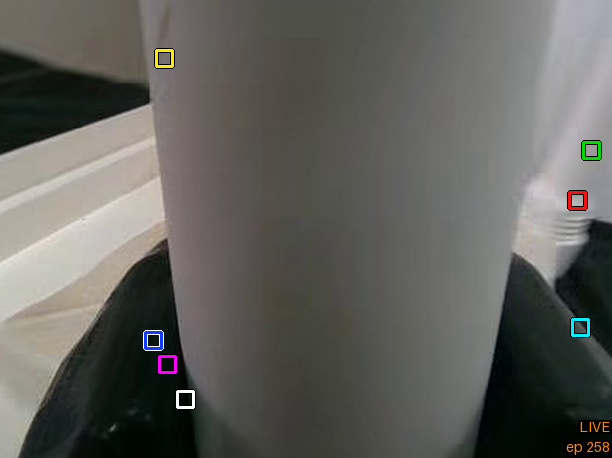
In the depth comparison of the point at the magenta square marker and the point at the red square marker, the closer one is the point at the magenta square marker.
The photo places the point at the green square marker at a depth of thirty-six centimetres.
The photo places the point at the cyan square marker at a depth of seven centimetres.
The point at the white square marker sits six centimetres from the camera.
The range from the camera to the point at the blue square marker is six centimetres.
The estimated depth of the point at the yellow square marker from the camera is five centimetres.
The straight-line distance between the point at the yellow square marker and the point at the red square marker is thirty-six centimetres.
